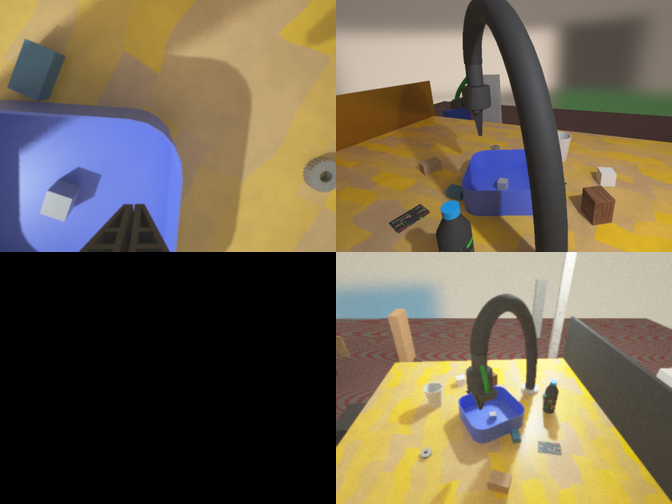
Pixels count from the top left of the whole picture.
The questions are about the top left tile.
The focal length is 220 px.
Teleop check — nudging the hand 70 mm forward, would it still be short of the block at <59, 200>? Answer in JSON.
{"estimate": true}
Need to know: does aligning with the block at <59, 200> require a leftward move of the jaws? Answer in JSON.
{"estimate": true}
